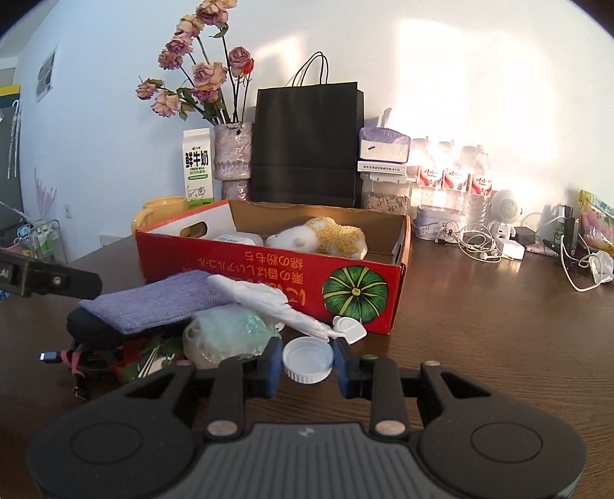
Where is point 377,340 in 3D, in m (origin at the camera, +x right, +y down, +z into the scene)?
(0.064, 0.058, 0.255)

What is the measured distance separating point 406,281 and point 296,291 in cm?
17.9

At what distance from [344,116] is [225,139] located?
0.30 meters

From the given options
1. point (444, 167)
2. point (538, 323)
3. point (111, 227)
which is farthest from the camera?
point (111, 227)

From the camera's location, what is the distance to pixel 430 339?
0.837 ft

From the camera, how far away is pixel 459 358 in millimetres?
227

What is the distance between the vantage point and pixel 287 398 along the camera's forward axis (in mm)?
190

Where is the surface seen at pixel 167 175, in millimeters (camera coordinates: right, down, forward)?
(-499, -361, 878)

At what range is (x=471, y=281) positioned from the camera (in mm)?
380

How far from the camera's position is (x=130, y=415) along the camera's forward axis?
2.11 inches

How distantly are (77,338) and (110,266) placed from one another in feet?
0.94

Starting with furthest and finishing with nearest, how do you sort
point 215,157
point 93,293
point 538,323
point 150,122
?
1. point 150,122
2. point 215,157
3. point 538,323
4. point 93,293

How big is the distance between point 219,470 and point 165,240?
1.023ft

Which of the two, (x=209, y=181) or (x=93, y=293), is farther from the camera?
(x=209, y=181)

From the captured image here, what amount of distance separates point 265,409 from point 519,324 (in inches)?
11.71

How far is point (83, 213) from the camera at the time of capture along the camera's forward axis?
114.1 centimetres

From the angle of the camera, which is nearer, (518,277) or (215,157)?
(518,277)

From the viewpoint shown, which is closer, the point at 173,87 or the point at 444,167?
the point at 444,167

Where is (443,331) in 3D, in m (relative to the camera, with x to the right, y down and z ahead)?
(0.139, 0.056, 0.266)

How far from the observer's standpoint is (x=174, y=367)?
84 mm

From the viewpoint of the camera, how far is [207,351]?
16.7 centimetres

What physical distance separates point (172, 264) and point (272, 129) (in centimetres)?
44.9

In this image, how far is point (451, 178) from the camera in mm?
570
